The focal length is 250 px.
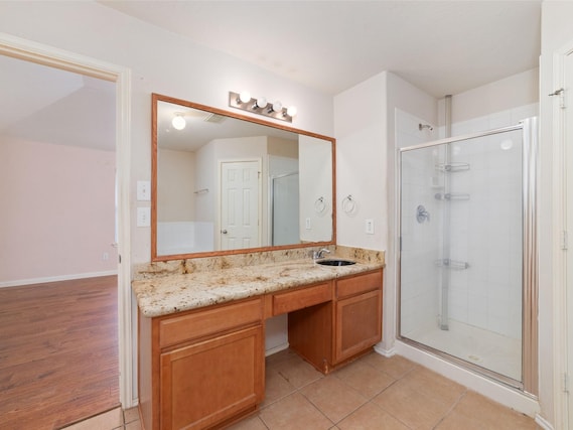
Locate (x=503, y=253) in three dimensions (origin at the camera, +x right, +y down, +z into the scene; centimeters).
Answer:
(202, 36, 244)

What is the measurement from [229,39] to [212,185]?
3.47ft

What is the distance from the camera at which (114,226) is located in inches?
187

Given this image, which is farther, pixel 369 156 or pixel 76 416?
pixel 369 156

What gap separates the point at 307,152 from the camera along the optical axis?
96.6 inches

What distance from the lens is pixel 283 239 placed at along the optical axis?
7.54 ft

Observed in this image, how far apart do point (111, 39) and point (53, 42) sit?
0.97ft

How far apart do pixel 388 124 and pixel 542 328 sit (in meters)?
1.73

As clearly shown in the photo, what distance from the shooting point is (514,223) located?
229 cm

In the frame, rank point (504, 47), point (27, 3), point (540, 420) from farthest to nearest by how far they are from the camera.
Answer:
1. point (504, 47)
2. point (540, 420)
3. point (27, 3)

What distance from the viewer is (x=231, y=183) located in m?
2.03

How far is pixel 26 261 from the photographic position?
12.8 ft

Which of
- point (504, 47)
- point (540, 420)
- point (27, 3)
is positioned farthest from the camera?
point (504, 47)

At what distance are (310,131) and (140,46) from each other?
152 cm

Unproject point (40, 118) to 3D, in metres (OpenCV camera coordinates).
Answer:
(-3.55, -1.39, 3.37)

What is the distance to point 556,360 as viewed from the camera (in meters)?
1.43

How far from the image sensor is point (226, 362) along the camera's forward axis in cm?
133

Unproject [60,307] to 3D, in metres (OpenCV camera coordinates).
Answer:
(-2.91, 1.19, 3.03)

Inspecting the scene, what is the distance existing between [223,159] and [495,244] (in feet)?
8.78

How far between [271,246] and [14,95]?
3.59m

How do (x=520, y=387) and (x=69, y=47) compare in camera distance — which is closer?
(x=69, y=47)

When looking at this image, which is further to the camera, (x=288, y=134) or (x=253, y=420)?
(x=288, y=134)

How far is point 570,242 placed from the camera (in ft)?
4.46
